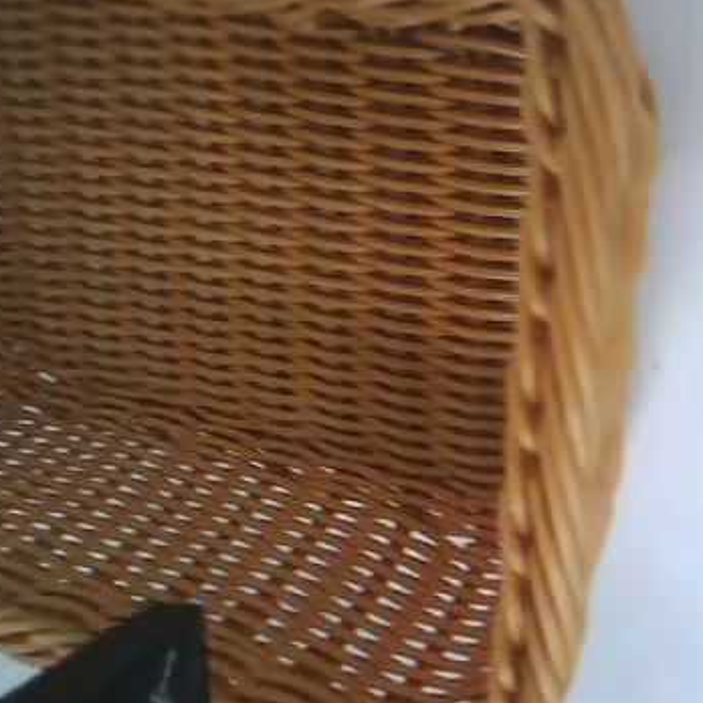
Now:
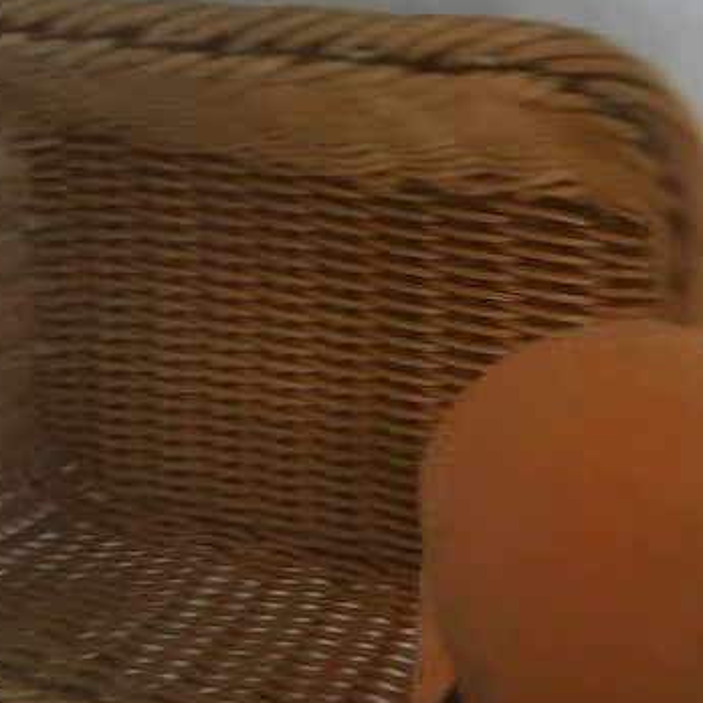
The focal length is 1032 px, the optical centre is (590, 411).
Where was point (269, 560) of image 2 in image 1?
[207, 444]
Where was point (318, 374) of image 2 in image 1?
[245, 243]
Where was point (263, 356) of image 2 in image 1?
[190, 224]
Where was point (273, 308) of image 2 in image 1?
[197, 169]
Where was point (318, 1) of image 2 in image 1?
out of view
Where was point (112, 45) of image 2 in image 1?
out of view
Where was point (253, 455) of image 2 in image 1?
[188, 333]
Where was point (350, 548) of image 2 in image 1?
[290, 432]
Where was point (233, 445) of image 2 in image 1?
[167, 322]
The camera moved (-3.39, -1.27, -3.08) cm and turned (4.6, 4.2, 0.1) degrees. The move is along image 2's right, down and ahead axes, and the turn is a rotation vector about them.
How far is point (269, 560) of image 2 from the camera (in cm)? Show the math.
Same point in image 1: (207, 444)
Lens distortion: small
With the camera's turn undone = (207, 444) rotated by (-4.6, -4.2, -0.1) degrees = (116, 530)
Shift in x = 116 − 269 = -153 px
Pixels from centre = 116 − 590 = -474 px
Depth = (focal length × move right − pixels from centre × move ahead) ÷ shift = (1032 × (-3.39) − (-474) × (-3.08)) ÷ (-153) = (-3498.48 − 1459.92) ÷ (-153) = -4958.4 ÷ (-153) = 32.4 cm
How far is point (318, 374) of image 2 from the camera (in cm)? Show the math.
Same point in image 1: (245, 243)
Lens distortion: small
With the camera's turn undone = (245, 243) rotated by (-4.6, -4.2, -0.1) degrees = (162, 324)
Shift in x = 162 − 318 = -156 px
Pixels from centre = 162 − 590 = -428 px
Depth = (focal length × move right − pixels from centre × move ahead) ÷ shift = (1032 × (-3.39) − (-428) × (-3.08)) ÷ (-156) = (-3498.48 − 1318.24) ÷ (-156) = -4816.72 ÷ (-156) = 30.9 cm
